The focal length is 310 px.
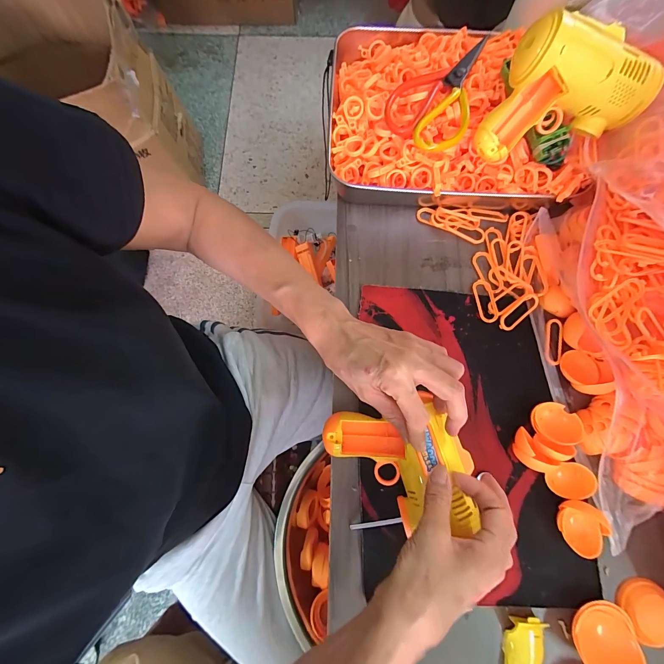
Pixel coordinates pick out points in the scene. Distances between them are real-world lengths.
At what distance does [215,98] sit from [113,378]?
1.508m

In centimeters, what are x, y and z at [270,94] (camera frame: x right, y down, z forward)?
(-25.7, -99.4, 131.6)

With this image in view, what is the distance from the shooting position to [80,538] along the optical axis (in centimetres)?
18.5

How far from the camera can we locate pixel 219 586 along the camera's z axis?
1.378 ft

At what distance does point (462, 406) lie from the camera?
0.255 metres

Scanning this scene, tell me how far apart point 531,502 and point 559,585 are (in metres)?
0.072

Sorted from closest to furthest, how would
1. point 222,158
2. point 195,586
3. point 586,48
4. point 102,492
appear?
point 102,492, point 586,48, point 195,586, point 222,158

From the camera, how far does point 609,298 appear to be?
0.988ft

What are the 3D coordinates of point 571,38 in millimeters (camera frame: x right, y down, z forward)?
(207, -253, 271)

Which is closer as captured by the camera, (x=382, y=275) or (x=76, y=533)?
(x=76, y=533)

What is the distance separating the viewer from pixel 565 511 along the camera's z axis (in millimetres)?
308

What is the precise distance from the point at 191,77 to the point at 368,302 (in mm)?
1524

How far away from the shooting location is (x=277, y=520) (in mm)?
488

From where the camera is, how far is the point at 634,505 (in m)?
0.305

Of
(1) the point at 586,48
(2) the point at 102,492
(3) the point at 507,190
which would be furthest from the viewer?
(3) the point at 507,190

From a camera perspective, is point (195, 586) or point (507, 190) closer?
point (507, 190)

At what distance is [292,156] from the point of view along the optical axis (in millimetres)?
1244

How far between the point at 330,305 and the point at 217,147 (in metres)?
1.280

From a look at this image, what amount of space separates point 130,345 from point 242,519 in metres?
0.334

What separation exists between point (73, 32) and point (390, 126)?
1223mm

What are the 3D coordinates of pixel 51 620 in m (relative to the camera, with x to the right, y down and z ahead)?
(-0.157, 0.162, 0.176)

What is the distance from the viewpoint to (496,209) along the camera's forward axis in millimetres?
398

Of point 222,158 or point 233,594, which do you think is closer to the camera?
point 233,594
